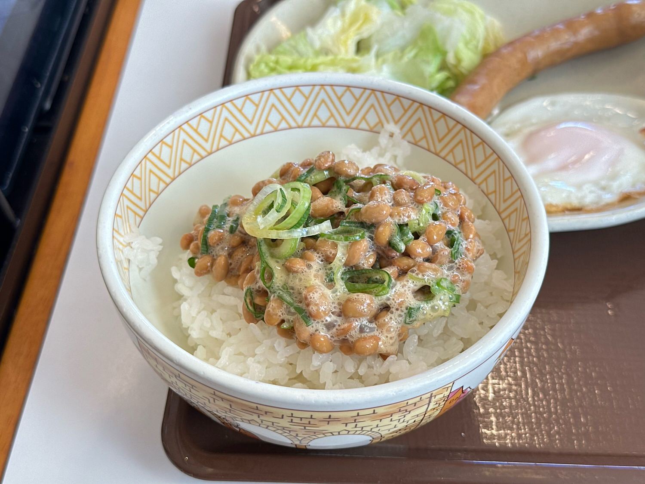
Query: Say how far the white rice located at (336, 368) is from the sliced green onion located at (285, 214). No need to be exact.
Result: 5 cm
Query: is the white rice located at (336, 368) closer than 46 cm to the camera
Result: yes
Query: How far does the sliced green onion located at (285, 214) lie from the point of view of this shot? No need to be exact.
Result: 25 cm
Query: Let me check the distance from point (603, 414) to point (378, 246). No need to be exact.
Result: 10 cm
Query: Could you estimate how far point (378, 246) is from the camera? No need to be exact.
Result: 25 cm
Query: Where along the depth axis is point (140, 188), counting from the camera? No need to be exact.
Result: 27 cm
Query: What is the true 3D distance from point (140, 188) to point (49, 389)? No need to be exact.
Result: 8 cm
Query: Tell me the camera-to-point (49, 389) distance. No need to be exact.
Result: 29 cm
